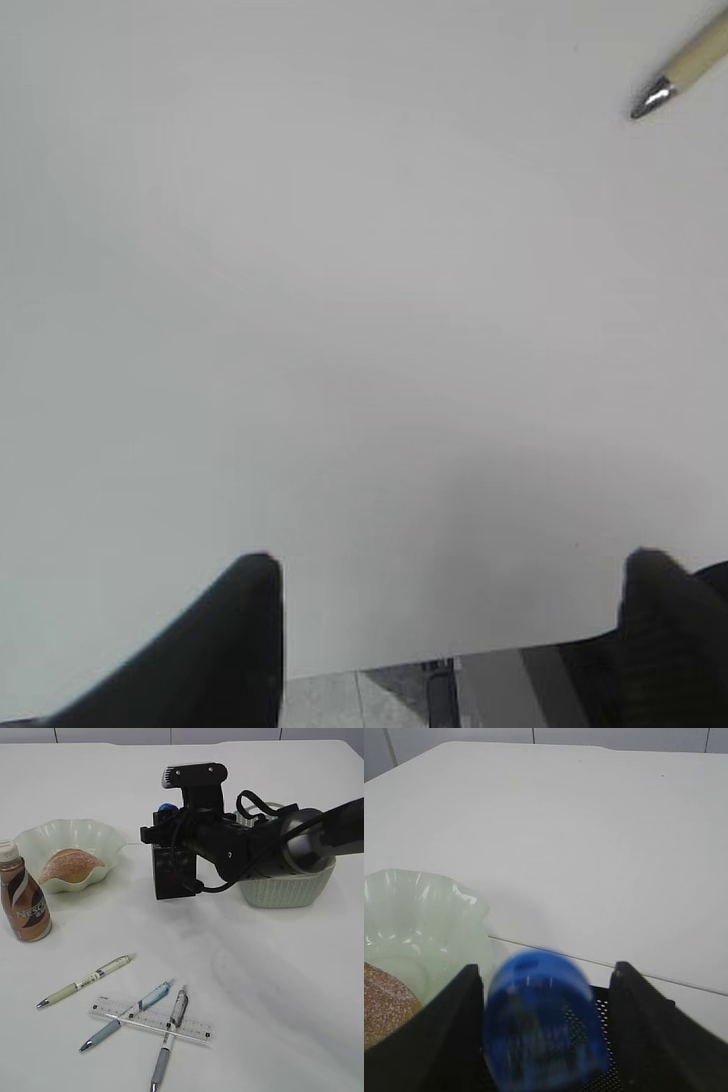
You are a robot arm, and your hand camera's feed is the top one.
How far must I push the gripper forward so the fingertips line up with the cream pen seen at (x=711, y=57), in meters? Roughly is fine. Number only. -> 0.23
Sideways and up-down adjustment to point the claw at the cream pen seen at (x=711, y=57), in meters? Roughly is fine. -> right: 0.09; up: 0.07
